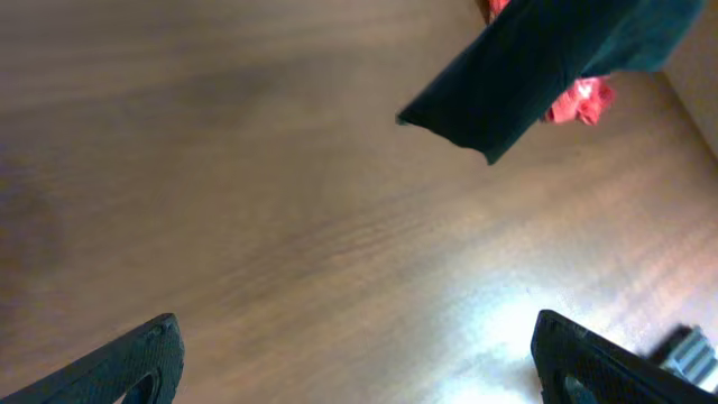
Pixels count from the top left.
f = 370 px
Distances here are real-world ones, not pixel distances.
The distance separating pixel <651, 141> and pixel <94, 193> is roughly 0.90 meters.
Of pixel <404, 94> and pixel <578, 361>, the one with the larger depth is pixel <404, 94>.
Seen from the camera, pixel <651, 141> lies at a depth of 0.70 meters.
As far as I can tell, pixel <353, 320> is 0.41 meters from the camera.
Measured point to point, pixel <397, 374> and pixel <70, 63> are 0.50 meters apart.
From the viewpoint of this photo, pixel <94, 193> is 0.36 meters away.
